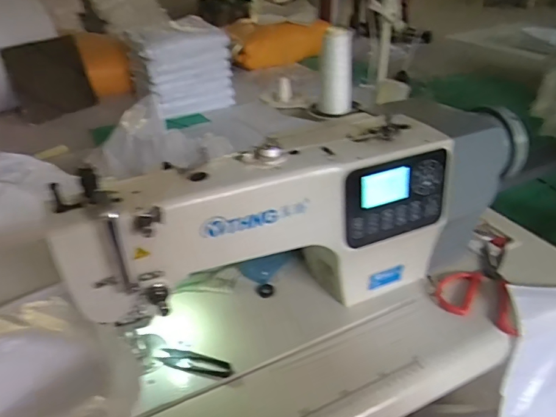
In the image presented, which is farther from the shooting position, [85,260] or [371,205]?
[371,205]

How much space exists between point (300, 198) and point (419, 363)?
25.2 cm

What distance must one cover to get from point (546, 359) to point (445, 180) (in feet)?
0.943

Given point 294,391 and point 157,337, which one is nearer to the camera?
point 294,391

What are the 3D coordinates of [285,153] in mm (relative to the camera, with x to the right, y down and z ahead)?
(8, -63, 500)

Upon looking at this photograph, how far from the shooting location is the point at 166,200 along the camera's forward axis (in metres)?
0.437

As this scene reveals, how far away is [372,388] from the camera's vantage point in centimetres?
50.9

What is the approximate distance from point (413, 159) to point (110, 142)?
69.65 inches

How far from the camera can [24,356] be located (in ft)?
1.694

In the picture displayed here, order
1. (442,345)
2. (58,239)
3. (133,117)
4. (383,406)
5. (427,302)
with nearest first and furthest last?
1. (58,239)
2. (383,406)
3. (442,345)
4. (427,302)
5. (133,117)

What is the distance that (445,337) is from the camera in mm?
552

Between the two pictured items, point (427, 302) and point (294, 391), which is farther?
point (427, 302)

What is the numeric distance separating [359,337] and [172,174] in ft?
1.017

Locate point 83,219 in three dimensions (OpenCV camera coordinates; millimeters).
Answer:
(-177, 10, 398)

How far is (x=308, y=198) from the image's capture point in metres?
0.485

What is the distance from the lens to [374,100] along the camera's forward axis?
93.7 cm

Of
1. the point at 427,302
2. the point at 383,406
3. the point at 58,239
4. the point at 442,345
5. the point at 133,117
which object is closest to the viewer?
the point at 58,239

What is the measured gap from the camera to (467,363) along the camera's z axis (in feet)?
1.722

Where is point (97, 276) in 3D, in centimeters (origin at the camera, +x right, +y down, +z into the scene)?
(-17.6, 6.6, 42.5)

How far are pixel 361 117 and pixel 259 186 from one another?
0.272 metres

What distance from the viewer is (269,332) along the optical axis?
58.3 centimetres

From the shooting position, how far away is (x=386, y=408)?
0.486 meters

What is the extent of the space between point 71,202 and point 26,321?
23.6 centimetres
